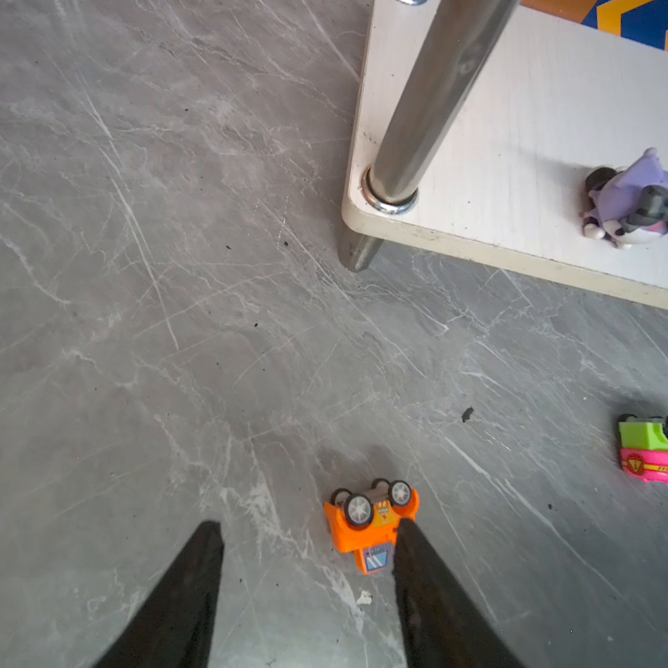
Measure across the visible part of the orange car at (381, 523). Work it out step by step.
Real size ≈ 4.1 cm
Opposite edges: (332, 537), (415, 514)
Size in pixels = √((415 − 332)² + (537 − 514)²) = 86 px
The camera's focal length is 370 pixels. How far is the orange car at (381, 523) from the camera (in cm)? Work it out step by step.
Depth = focal length × real size ÷ size in pixels = 370 × 4.1 ÷ 86 = 17.6 cm
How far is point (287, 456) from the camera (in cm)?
20.6
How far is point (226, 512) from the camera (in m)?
0.192
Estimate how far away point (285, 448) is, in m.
0.207
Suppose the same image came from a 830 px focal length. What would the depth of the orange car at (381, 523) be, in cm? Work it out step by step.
Depth = focal length × real size ÷ size in pixels = 830 × 4.1 ÷ 86 = 39.6 cm
